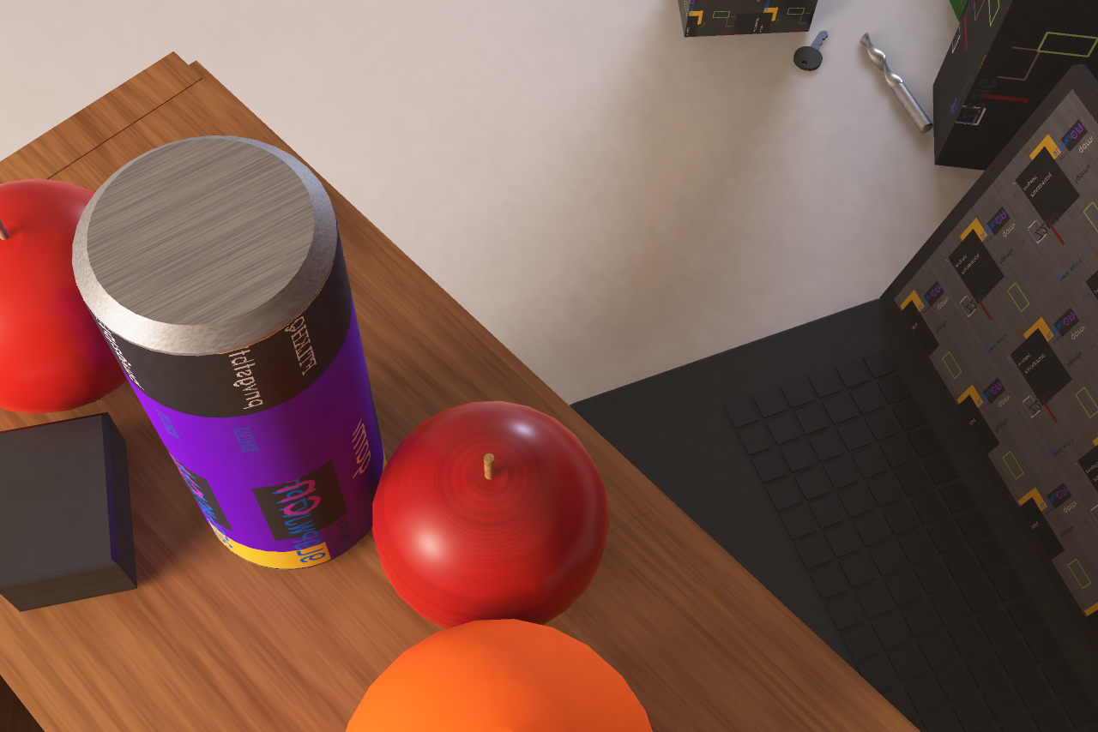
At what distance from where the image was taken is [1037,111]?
0.686 metres

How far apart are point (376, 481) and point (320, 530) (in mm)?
21

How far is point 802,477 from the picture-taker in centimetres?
76.0

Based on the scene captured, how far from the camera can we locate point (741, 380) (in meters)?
0.791

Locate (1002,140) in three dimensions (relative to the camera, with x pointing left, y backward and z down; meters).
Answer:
(-0.301, -0.856, -0.150)

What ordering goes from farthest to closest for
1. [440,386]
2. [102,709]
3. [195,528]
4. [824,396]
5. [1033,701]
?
[824,396] > [1033,701] > [440,386] > [195,528] > [102,709]

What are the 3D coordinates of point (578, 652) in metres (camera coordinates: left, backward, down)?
(-0.007, -0.297, 0.066)

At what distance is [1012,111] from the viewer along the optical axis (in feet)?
2.724

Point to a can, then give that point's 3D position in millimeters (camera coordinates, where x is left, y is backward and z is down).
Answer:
(239, 340), at (60, -250, -5)

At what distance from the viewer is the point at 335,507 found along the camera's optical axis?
33.5 centimetres

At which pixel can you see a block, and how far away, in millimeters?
(64,513), 347 millimeters

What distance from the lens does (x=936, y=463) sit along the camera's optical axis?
767 millimetres

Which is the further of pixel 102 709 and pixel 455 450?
pixel 102 709

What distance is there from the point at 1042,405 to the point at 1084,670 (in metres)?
0.147

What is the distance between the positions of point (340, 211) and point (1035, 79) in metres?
0.546

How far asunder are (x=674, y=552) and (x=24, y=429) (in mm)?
186

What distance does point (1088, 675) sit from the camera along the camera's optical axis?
709mm

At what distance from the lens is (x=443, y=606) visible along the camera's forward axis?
12.65 inches

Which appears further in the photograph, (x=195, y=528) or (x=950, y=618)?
(x=950, y=618)
